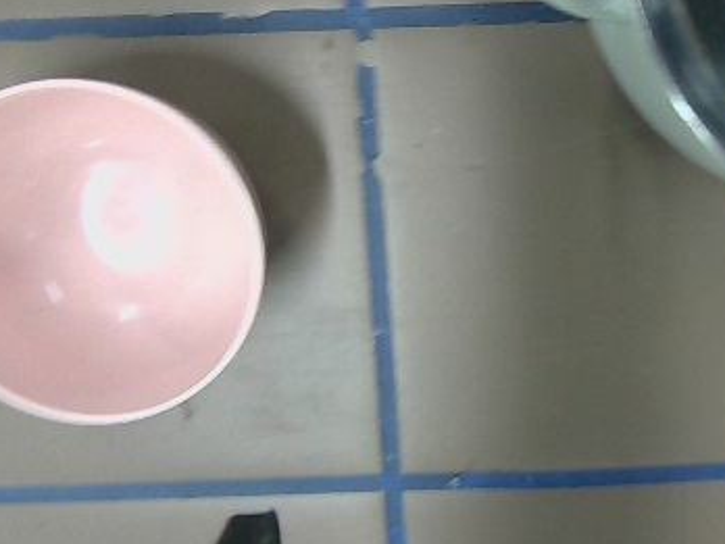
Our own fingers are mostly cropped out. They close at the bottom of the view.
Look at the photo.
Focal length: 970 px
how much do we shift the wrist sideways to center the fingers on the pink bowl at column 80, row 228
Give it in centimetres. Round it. 21 left
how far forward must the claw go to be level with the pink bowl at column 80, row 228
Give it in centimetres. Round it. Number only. 30
